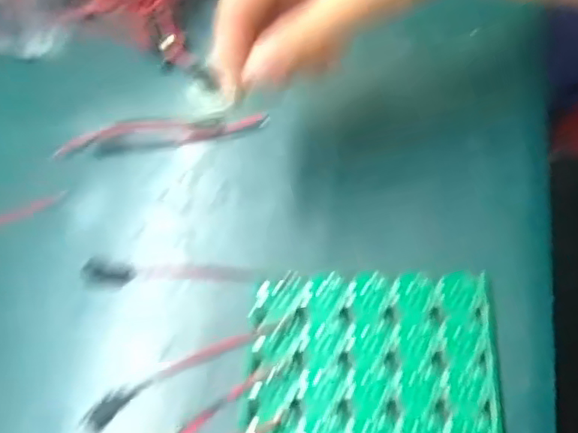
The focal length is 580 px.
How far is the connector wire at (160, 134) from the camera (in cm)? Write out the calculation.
Opposite edges: (65, 143), (264, 121)
Physical size ≈ 11.9 cm
Apparent size = √((264 − 65)² + (143 − 121)²) = 200 px
Distance from the camera = focal length × physical size ÷ apparent size = 580 × 11.9 ÷ 200 = 34.5 cm
